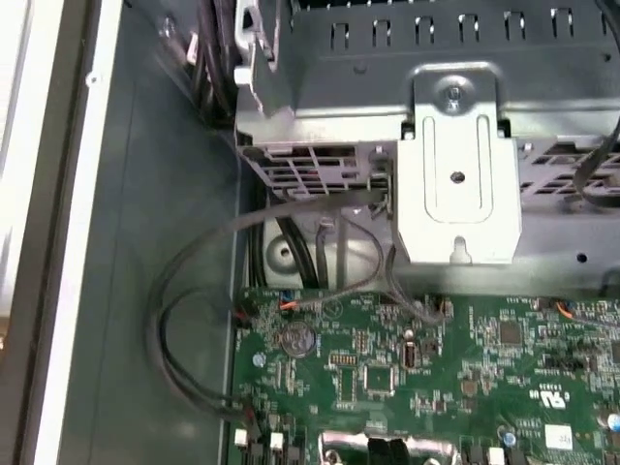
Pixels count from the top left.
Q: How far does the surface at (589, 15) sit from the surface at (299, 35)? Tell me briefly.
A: About 9.5 cm, straight-line.
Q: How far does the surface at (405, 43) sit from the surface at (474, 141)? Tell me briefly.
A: About 4.1 cm, straight-line.
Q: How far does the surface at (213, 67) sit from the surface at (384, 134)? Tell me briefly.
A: About 6.0 cm, straight-line.
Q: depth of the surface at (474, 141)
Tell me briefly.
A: It's roughly 12.2 cm from the lens.
